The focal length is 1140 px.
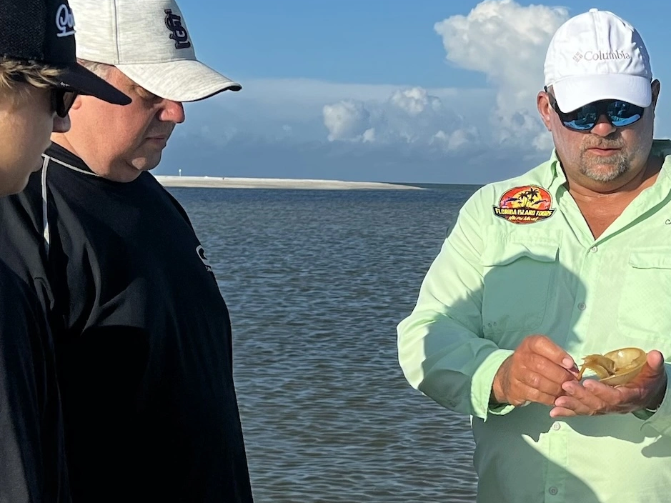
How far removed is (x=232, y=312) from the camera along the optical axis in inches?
697

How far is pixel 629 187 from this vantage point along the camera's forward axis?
3.68 m

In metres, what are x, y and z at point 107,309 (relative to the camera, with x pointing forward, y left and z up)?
(2.62, 0.53, -0.13)

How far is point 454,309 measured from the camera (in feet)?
12.2

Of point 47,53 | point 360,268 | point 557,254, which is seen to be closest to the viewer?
point 47,53

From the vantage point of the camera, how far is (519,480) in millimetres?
3478

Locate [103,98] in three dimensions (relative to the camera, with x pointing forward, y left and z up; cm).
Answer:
(202, 41, 27)

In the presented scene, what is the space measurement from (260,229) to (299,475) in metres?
37.0

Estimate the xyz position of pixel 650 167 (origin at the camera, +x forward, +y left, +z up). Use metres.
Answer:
(3.70, -1.00, 0.27)

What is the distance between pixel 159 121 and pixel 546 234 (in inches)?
53.0

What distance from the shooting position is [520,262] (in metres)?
3.63

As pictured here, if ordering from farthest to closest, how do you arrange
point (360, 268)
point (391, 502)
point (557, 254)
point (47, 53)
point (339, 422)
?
point (360, 268) > point (339, 422) > point (391, 502) > point (557, 254) > point (47, 53)

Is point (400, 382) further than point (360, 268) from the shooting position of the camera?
No

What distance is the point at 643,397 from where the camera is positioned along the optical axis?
3.06m

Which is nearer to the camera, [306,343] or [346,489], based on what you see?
[346,489]

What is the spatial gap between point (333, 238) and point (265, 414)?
97.1ft

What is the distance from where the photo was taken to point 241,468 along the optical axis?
2.94 meters

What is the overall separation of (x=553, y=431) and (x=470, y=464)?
245 inches

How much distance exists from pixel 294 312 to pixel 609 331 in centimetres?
1470

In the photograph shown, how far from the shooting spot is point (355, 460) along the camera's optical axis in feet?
31.2

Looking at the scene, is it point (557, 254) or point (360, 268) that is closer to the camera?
point (557, 254)

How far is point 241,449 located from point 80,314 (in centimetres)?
63

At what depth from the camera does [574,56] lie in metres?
3.63
